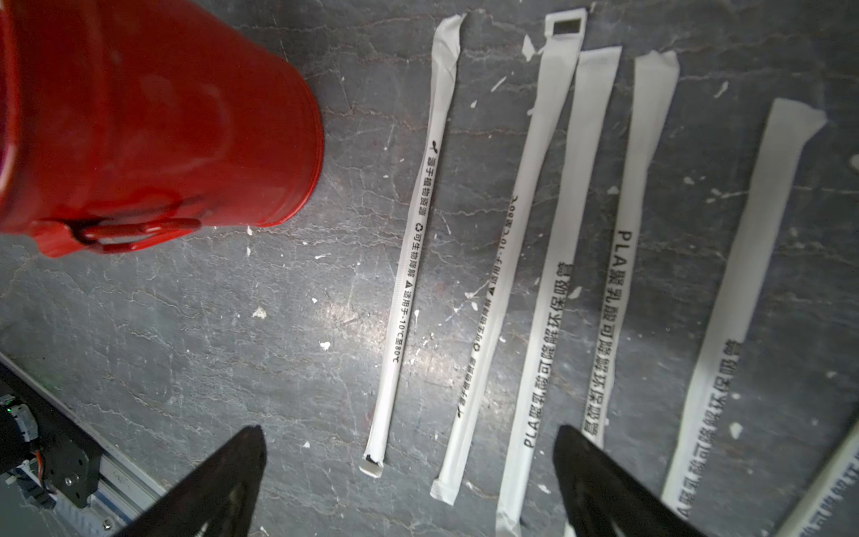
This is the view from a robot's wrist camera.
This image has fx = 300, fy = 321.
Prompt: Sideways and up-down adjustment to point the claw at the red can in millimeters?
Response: left: 79 / up: 83

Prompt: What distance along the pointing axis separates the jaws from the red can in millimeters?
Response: 39

